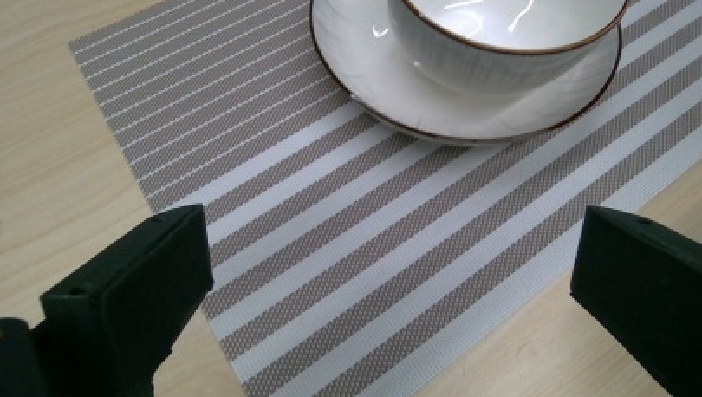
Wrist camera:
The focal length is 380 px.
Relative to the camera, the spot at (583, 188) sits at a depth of 8.2 inches.
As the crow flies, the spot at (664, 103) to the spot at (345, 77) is 7.9 inches.
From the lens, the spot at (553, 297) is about 7.4 inches away.
